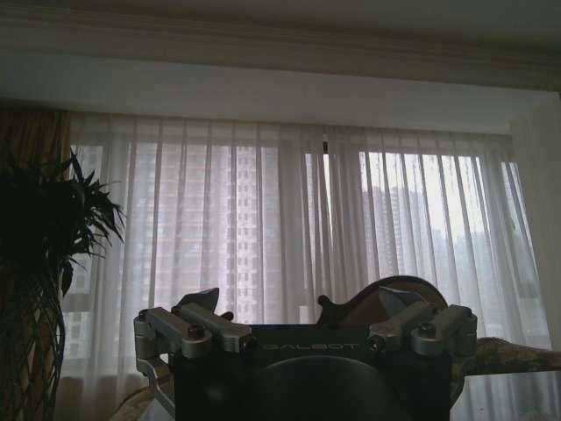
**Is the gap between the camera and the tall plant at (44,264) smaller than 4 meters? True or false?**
True.

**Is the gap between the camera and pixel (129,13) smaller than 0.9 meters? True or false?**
False.

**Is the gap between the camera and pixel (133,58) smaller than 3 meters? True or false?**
True.

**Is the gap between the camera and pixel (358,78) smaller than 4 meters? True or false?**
True.

